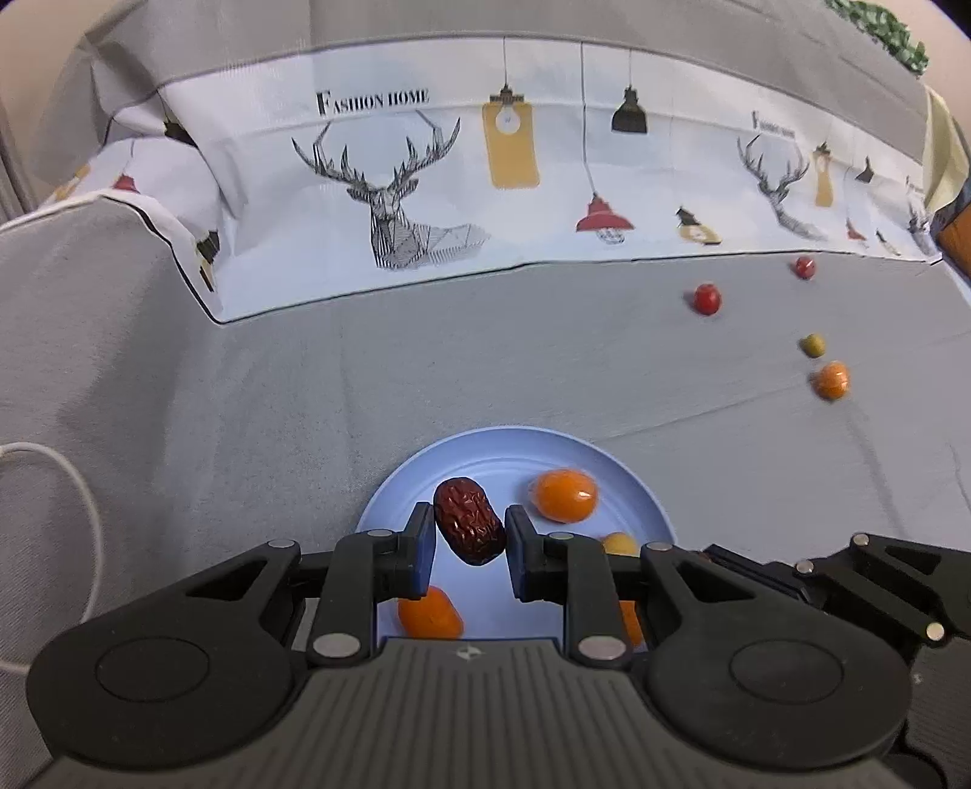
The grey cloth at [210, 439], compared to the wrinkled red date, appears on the left side in the image.
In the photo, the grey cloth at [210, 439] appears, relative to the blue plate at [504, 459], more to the left.
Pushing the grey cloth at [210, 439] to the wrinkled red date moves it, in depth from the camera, closer
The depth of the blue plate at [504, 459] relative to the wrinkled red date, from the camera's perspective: farther.
